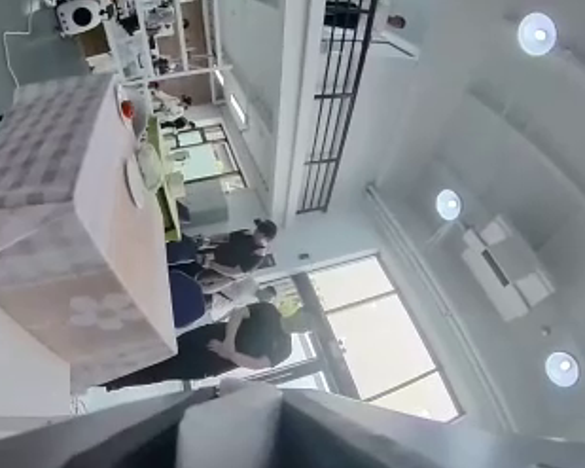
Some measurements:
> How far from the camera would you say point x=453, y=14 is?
Looks like 340.1cm.
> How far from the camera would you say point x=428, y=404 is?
Looks like 415.2cm.
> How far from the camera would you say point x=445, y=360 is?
Looks like 433.6cm.
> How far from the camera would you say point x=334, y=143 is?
Looks like 485.2cm.
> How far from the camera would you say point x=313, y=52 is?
Looks like 326.4cm.
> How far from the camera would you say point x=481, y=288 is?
Looks like 439.7cm.
